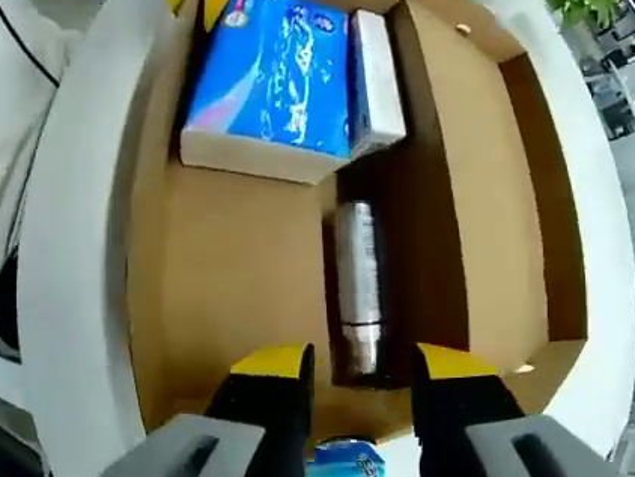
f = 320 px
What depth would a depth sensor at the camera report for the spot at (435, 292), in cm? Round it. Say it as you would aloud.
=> seventeen centimetres
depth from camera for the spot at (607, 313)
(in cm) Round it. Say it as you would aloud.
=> forty-two centimetres
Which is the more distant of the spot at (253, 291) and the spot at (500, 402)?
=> the spot at (253, 291)
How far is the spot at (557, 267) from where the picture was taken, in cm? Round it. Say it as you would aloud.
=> twenty-two centimetres
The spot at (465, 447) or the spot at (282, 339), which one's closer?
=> the spot at (465, 447)
